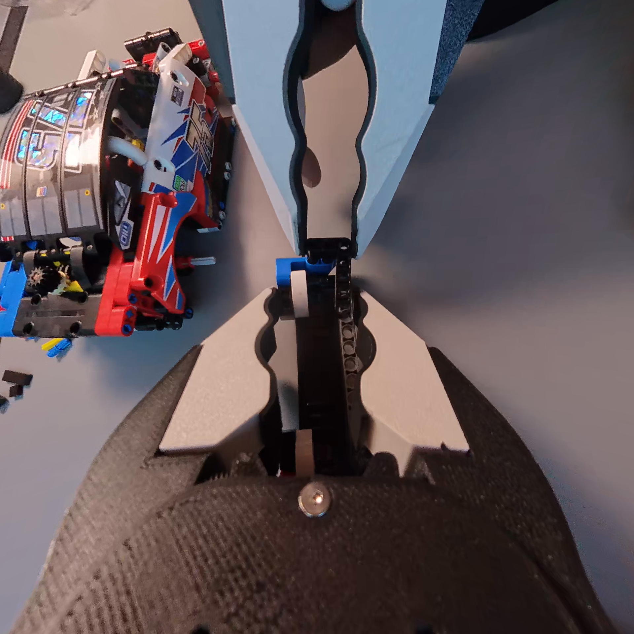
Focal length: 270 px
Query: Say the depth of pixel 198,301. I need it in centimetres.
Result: 18.0 centimetres.
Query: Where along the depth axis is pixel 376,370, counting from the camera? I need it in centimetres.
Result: 8.4 centimetres.
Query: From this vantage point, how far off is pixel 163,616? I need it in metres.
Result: 0.038 metres.
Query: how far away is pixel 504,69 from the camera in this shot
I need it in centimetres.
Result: 16.9 centimetres.
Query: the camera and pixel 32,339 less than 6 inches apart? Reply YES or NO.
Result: NO.
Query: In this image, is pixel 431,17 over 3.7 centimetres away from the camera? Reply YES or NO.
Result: YES.
